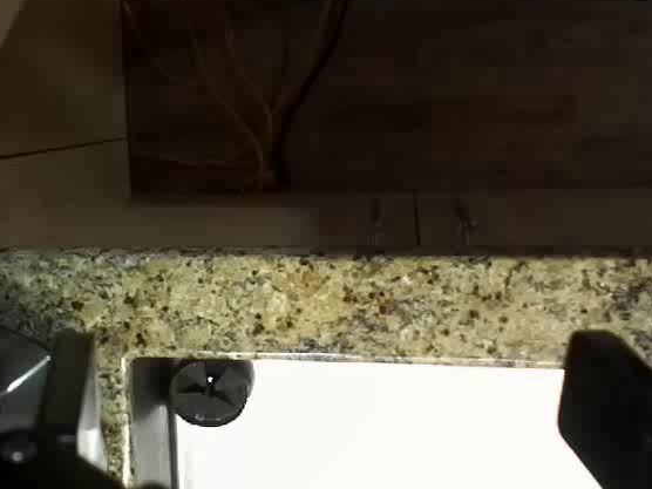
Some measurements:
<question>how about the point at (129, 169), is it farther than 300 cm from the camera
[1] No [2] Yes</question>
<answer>1</answer>
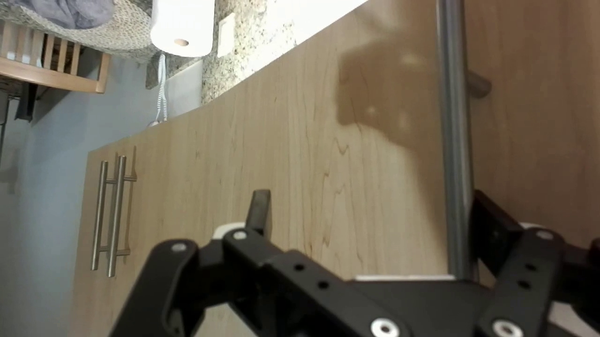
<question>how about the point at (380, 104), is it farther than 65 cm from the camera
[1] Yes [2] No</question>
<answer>2</answer>
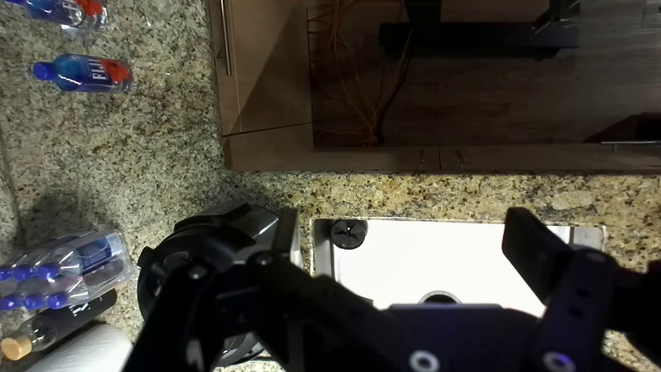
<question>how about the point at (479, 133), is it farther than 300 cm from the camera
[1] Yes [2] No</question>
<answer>2</answer>
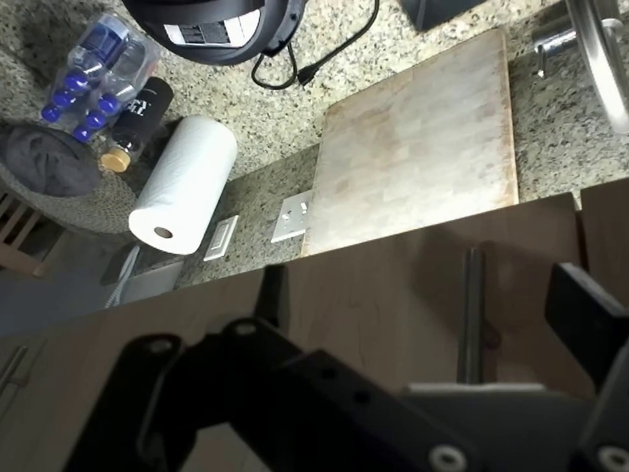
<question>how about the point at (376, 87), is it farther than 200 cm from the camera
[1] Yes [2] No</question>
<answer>2</answer>
